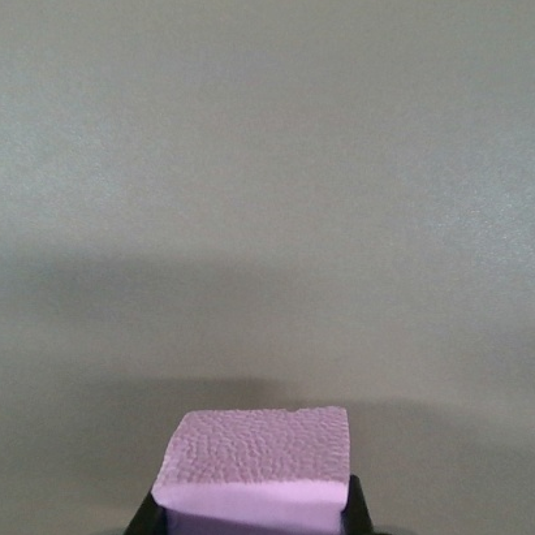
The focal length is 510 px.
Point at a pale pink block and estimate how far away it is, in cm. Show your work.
Location: (251, 486)
Opposite edges: (169, 515), (339, 515)
Span in the image = 339 - 169 = 170 px
True span: about 4.5 cm
Depth = focal length * true span / span in the image = 510 * 4.5 / 170 = 13.5 cm
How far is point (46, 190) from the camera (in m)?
0.246
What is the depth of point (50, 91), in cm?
24.0
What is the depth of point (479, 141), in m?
0.227
